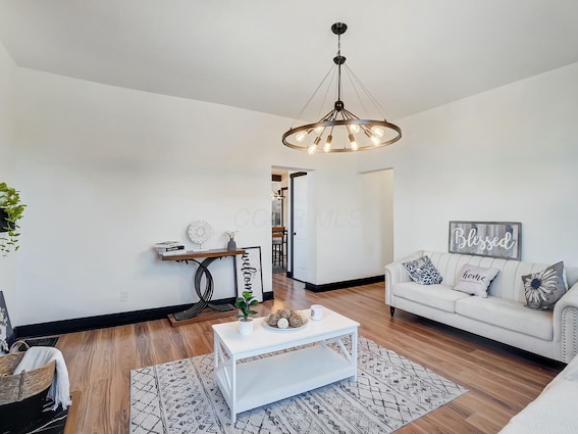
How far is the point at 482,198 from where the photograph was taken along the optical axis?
3848mm

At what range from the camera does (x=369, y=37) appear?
104 inches

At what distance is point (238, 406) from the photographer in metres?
2.02

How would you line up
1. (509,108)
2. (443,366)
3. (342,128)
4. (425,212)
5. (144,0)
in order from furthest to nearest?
(342,128), (425,212), (509,108), (443,366), (144,0)

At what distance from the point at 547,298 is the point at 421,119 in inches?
115

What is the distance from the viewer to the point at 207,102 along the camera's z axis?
434 centimetres

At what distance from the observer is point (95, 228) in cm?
371

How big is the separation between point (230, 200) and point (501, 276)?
3.60 metres

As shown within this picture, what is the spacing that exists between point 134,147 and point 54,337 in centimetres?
233

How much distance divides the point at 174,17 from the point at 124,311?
3292 millimetres

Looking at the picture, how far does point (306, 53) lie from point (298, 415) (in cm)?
306

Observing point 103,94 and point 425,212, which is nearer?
point 103,94

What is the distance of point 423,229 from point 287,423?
11.5ft

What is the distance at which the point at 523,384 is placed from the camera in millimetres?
2406

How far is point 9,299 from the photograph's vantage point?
10.4 ft

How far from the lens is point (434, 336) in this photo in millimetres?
3395

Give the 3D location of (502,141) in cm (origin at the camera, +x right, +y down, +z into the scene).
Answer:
(259, -92, 363)

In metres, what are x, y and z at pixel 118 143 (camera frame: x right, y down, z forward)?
(-2.10, -0.91, 3.83)

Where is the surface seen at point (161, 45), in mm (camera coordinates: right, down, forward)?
(-1182, -1594, 2870)

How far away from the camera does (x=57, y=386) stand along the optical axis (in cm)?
211

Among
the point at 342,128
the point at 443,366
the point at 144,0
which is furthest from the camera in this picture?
the point at 342,128

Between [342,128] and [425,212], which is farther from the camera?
[342,128]

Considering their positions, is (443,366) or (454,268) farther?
(454,268)
